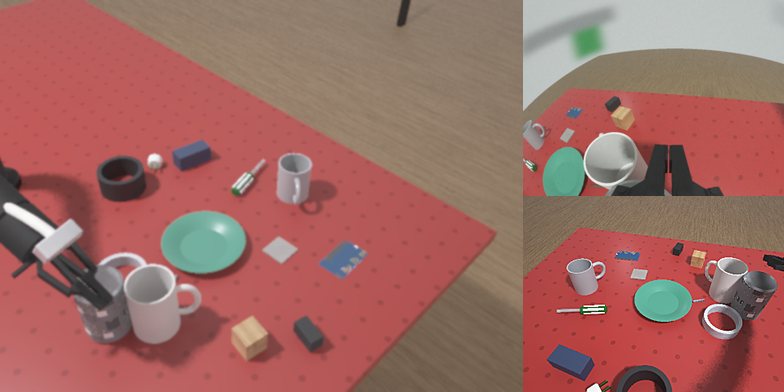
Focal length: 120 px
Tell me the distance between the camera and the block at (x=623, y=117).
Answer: Close to 266 mm.
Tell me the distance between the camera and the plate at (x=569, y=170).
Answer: Close to 189 mm.
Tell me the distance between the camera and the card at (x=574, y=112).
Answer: Close to 378 mm.
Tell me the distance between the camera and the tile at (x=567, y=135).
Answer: Close to 283 mm.
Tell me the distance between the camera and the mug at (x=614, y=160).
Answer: Close to 178 mm.
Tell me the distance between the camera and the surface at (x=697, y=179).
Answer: Close to 159 mm.
